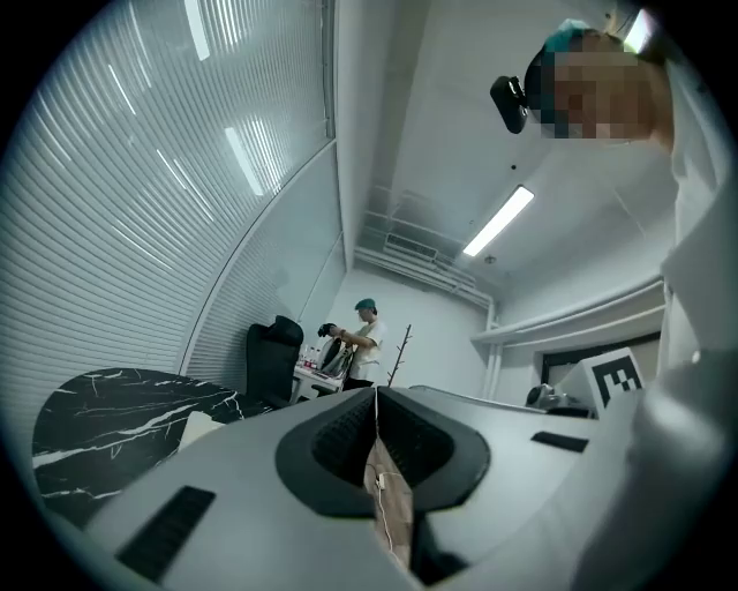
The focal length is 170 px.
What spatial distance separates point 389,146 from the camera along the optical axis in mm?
1765

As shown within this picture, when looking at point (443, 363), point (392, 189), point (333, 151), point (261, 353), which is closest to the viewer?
point (261, 353)

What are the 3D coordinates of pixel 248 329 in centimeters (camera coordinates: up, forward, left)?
(-17.8, 84.4, 66.8)

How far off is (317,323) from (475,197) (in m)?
2.73

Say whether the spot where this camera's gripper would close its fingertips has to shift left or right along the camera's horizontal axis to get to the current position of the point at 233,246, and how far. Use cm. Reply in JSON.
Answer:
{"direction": "left", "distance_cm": 60.1}

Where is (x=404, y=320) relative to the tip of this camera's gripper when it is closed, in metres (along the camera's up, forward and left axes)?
(-0.337, 2.809, -0.591)

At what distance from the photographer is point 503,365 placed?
2.38 meters

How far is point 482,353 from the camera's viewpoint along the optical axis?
9.316 ft

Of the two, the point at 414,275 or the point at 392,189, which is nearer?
the point at 392,189

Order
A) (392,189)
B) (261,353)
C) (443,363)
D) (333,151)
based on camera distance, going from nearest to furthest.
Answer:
(261,353)
(333,151)
(392,189)
(443,363)

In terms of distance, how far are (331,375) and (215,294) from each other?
1.26 meters

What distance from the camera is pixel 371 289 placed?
3.06 metres

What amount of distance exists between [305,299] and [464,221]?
2.48m

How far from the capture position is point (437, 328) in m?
2.93

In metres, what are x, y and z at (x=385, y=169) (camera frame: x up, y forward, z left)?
(1.780, 2.082, -0.230)

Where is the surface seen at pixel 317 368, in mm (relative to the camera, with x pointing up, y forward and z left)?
(-673, 1537, 484)

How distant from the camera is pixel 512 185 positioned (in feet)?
5.04

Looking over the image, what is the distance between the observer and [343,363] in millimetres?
1635

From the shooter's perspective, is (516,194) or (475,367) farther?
(475,367)

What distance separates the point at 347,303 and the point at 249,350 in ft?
6.86

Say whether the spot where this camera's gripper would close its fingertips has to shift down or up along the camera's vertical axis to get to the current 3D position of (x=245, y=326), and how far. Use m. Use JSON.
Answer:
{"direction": "down", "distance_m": 0.113}

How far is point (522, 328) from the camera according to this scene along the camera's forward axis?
185.0cm

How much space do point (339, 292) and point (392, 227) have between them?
1449 mm

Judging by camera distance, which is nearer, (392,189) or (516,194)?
(516,194)

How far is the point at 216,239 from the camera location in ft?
1.75

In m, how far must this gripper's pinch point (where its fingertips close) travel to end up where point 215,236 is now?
0.79

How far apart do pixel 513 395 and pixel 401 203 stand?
3384 millimetres
